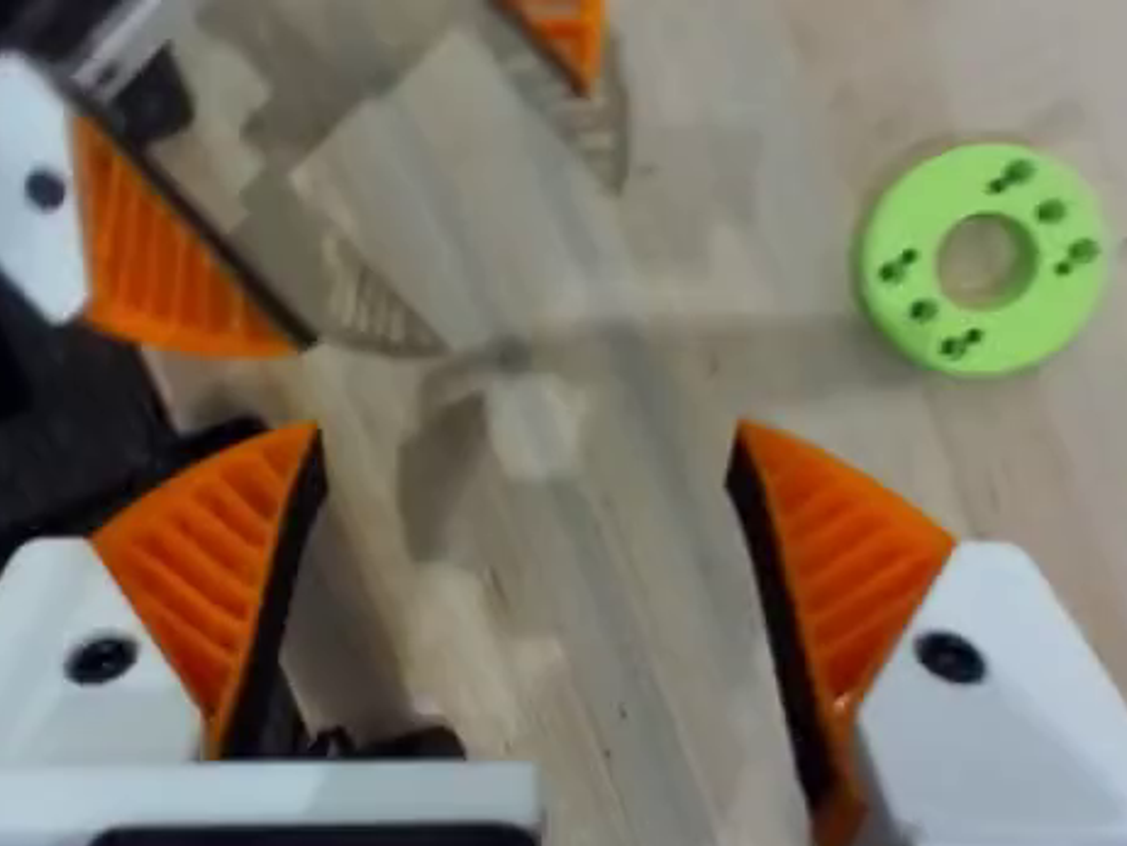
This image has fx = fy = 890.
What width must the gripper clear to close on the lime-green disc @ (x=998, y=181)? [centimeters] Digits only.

8.7

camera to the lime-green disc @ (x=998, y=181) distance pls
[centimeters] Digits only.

33.2

